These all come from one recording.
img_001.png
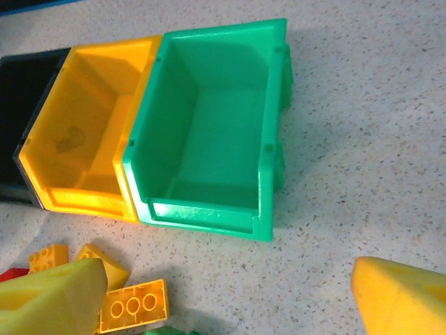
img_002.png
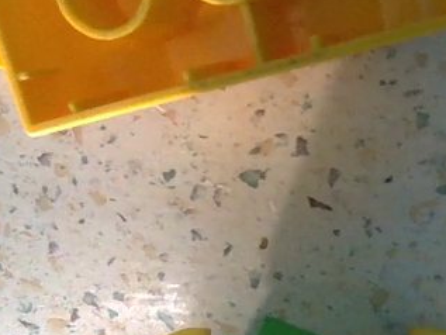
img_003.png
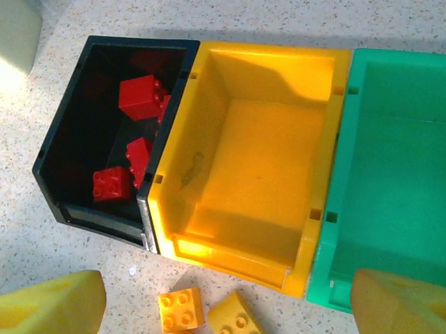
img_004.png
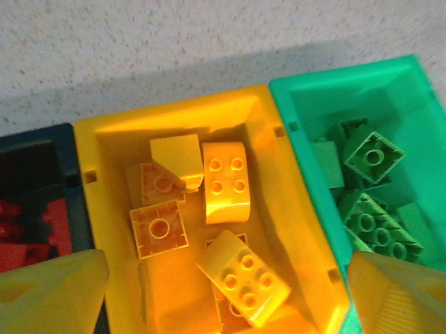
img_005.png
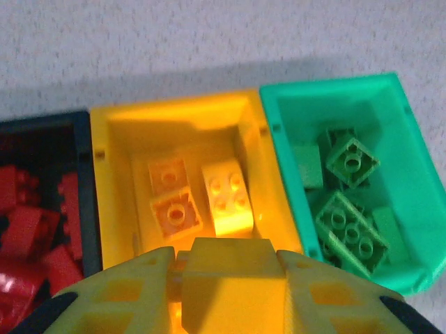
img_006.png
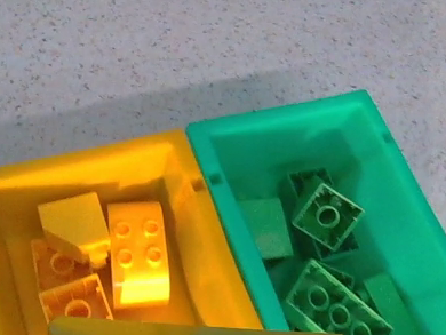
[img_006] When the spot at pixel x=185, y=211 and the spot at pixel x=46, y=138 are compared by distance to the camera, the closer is the spot at pixel x=185, y=211.
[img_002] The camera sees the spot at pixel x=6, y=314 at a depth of 5 inches.
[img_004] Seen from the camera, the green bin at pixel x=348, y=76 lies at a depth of 7 inches.
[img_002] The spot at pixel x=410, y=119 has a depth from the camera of 3 inches.
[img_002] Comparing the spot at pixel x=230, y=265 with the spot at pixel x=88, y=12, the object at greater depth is the spot at pixel x=230, y=265.
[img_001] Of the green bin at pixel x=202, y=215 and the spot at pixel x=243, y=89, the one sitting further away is the spot at pixel x=243, y=89.
